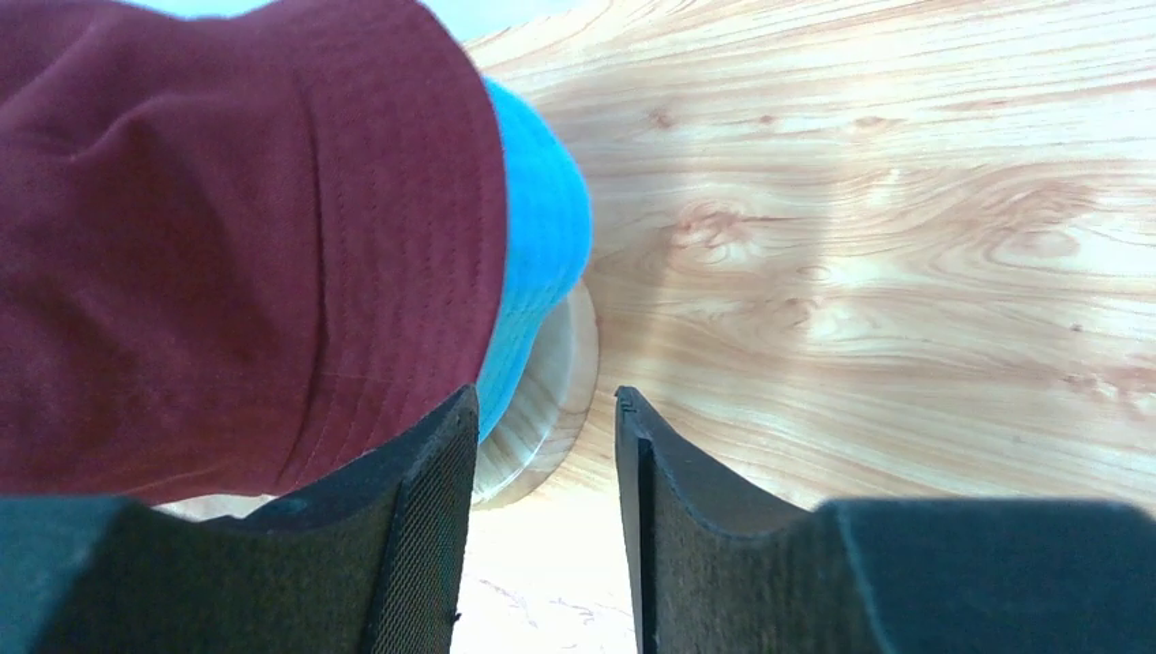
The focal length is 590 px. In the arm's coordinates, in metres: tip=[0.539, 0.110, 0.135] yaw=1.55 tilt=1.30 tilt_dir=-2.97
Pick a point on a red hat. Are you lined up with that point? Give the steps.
Red hat: at (254, 180)
Spot straight below the gripper: (720, 458)
Gap right in the image ~ -0.041 m
Gap up in the image ~ 0.046 m
Image right, in the arm's axes = (cos(yaw), sin(yaw)) = (cos(1.55), sin(1.55)) = (0.021, 1.000)
Image up, in the arm's axes = (-sin(yaw), cos(yaw)) = (-1.000, 0.021)
Move = gap right * image right + gap up * image up = -0.041 * (0.021, 1.000) + 0.046 * (-1.000, 0.021) = (-0.047, -0.040) m
Target = tip + move = (0.539, 0.110) + (-0.047, -0.040) = (0.492, 0.070) m
Length of the move = sqrt((-0.047)**2 + (-0.040)**2) = 0.062 m
Lined up (within 0.02 m)? 0.062 >= 0.02, so no
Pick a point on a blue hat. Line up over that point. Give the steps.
Blue hat: at (547, 198)
Spot straight below the gripper: (720, 458)
Gap right in the image ~ -0.009 m
Gap up in the image ~ 0.070 m
Image right, in the arm's axes = (cos(yaw), sin(yaw)) = (cos(1.55), sin(1.55)) = (0.021, 1.000)
Image up, in the arm's axes = (-sin(yaw), cos(yaw)) = (-1.000, 0.021)
Move = gap right * image right + gap up * image up = -0.009 * (0.021, 1.000) + 0.070 * (-1.000, 0.021) = (-0.070, -0.008) m
Target = tip + move = (0.539, 0.110) + (-0.070, -0.008) = (0.469, 0.102) m
Length of the move = sqrt((-0.070)**2 + (-0.008)**2) = 0.070 m
Lined up before moving (within 0.02 m)? 0.070 >= 0.02, so no
